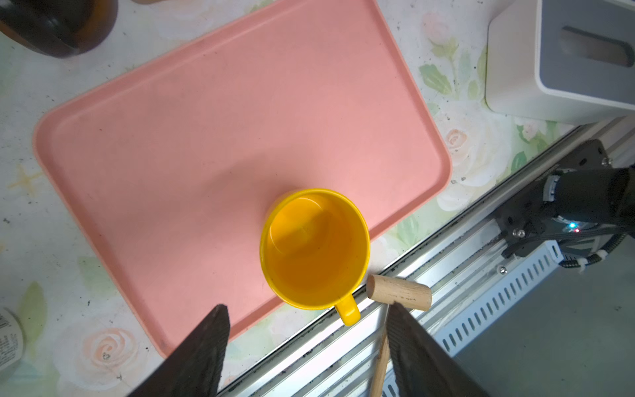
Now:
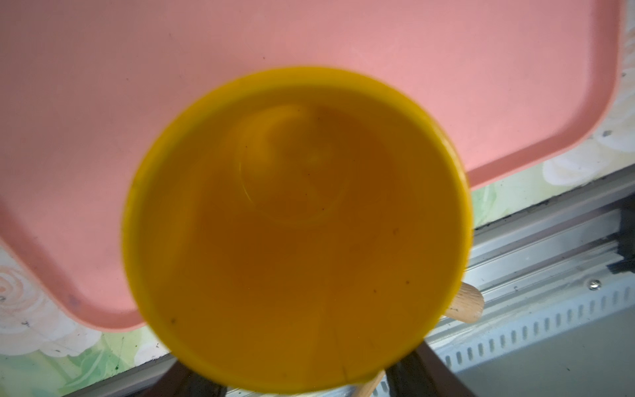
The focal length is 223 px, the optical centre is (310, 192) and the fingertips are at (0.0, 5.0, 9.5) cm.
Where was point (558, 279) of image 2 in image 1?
[479, 271]
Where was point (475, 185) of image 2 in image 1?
[400, 218]
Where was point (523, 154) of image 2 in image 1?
[421, 197]
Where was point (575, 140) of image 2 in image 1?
[443, 185]
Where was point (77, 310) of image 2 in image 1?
[165, 351]
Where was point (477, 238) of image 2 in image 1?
[420, 251]
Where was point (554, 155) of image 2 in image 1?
[436, 195]
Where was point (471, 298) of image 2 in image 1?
[422, 290]
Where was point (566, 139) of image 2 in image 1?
[439, 185]
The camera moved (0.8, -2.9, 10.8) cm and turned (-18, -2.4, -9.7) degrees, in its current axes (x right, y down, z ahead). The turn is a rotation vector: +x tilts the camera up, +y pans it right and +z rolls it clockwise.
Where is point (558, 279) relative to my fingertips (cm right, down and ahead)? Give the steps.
In image 1: (479, 271)
Lens distortion: small
With the camera's turn undone = (479, 271) rotated by (18, 2.4, 9.7) degrees = (471, 226)
Parallax in x = 471 - 558 = -87 px
Pixels from centre = 471 - 310 = 161 px
Depth = (focal length × move right - pixels from centre × move ahead) / parallax = (223 × 0.8 - 161 × 10.8) / (-87) = (178.4 - 1738.8) / (-87) = -1560.4 / (-87) = 17.9 cm
Right of the camera ≈ 19.9 cm
Down from the camera ≈ 6.6 cm
From the fingertips = (right, down, depth) - fingertips = (19.9, 6.6, 17.9) - (0.0, 5.0, 9.5) = (19.9, 1.6, 8.4) cm
Would the fingertips close on that exact spot? no
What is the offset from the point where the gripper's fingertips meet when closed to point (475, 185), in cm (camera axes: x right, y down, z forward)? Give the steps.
In image 1: (400, 218)
Lens distortion: small
With the camera's turn undone = (400, 218) rotated by (18, 2.4, 9.7) degrees = (411, 164)
Parallax in x = 411 - 475 = -64 px
Pixels from centre = 411 - 310 = 101 px
Depth = (focal length × move right - pixels from centre × move ahead) / parallax = (223 × 0.8 - 101 × 10.8) / (-64) = (178.4 - 1090.8) / (-64) = -912.4 / (-64) = 14.3 cm
Right of the camera = (x - centre x) × depth / focal length = (475 - 310) × 14.3 / 223 = 10.6 cm
Down from the camera = (y - centre y) × depth / focal length = (185 - 192) × 14.3 / 223 = -0.4 cm
From the fingertips = (right, down, depth) - fingertips = (10.6, -0.4, 14.3) - (0.0, 5.0, 9.5) = (10.6, -5.4, 4.8) cm
Would the fingertips close on that exact spot? no
